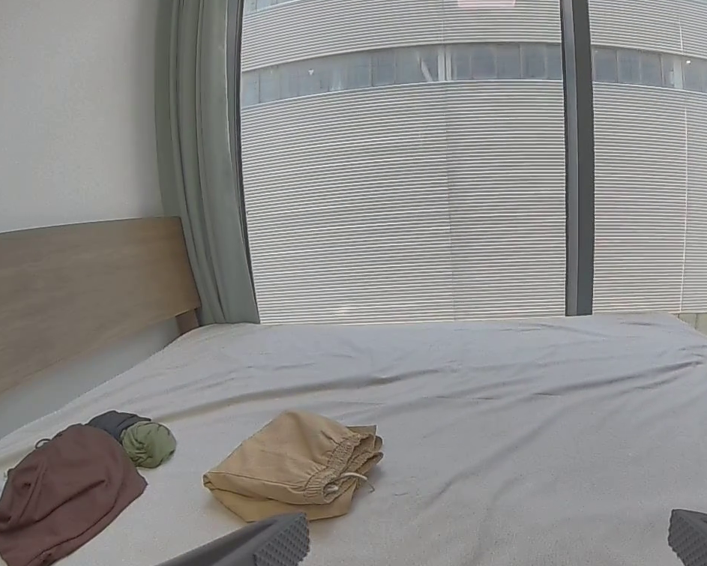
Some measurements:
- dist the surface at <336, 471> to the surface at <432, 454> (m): 0.169
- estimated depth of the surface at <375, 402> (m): 0.834
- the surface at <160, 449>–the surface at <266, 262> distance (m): 1.096
